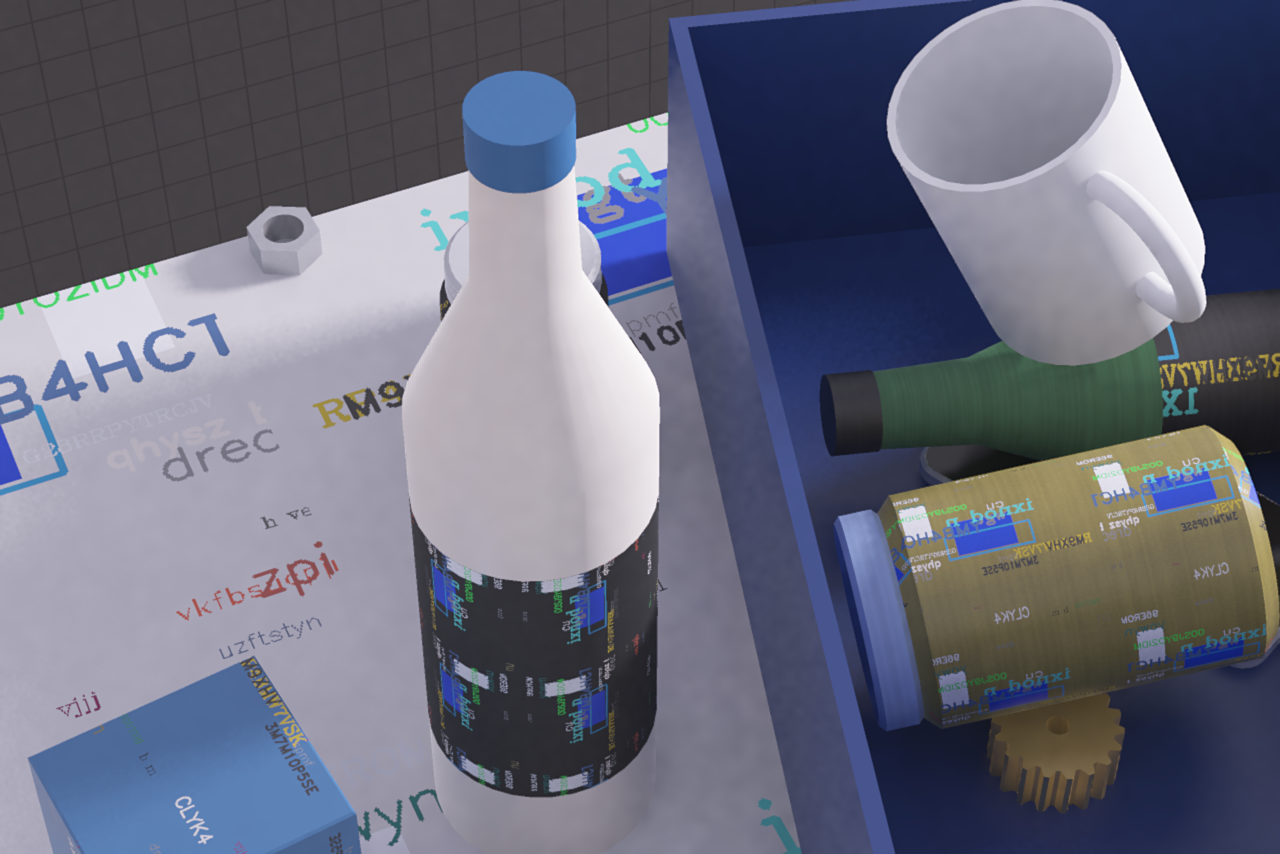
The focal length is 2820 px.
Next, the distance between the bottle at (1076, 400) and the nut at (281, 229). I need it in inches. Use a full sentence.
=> A string stretched from the bottle at (1076, 400) to the nut at (281, 229) would measure 13.3in.
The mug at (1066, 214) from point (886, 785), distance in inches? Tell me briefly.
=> Straight-line distance, the mug at (1066, 214) to point (886, 785): 8.0in.
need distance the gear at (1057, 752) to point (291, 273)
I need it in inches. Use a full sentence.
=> From the gear at (1057, 752) to point (291, 273) it is 14.9in.
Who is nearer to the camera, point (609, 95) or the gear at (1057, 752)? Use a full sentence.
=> Between point (609, 95) and the gear at (1057, 752), the lens is nearest to the gear at (1057, 752).
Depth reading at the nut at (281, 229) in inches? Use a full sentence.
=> The z-distance from the camera to the nut at (281, 229) is 45.0in.
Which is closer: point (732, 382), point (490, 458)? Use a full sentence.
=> Checking point (732, 382) against point (490, 458), the one with less depth is point (490, 458).
